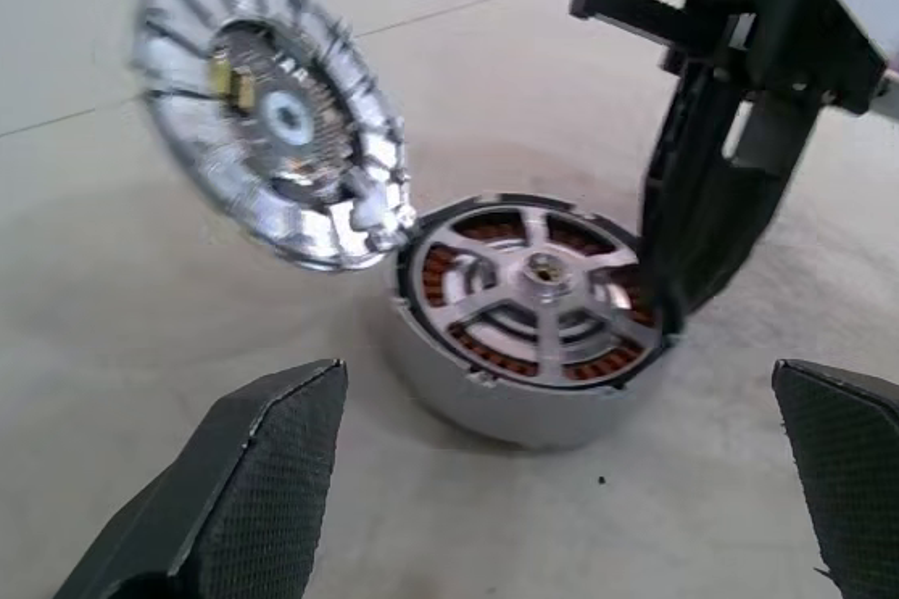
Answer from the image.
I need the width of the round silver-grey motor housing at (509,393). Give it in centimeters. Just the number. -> 8.9
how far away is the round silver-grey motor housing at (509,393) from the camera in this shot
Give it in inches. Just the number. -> 7.1
